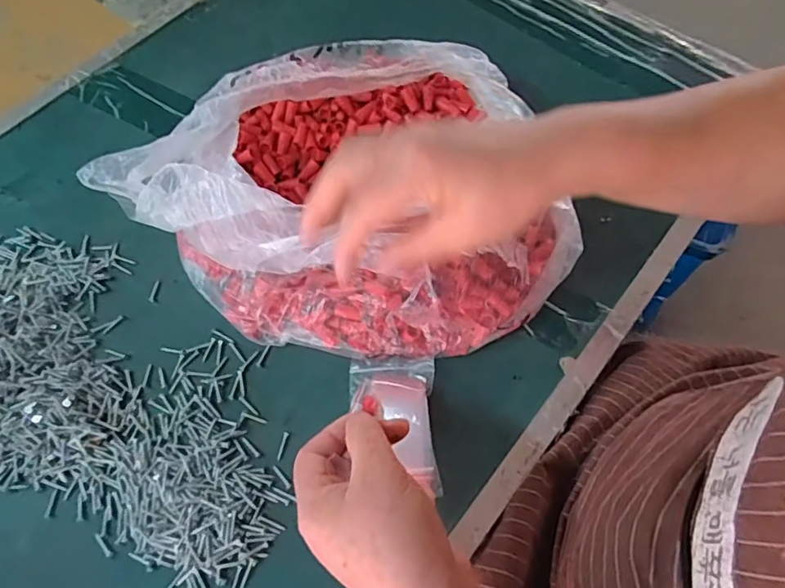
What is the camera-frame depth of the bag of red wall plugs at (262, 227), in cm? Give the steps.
Opposite edges: (117, 202), (573, 205)
Actual size across the line of sight ≈ 39.1 cm
Size in the image = √((573 - 117)² + (205 - 202)²) = 456 px
Focal length ≈ 550 px
Distance from the camera = focal length × actual size / size in the image = 550 × 39.1 / 456 = 47.2 cm
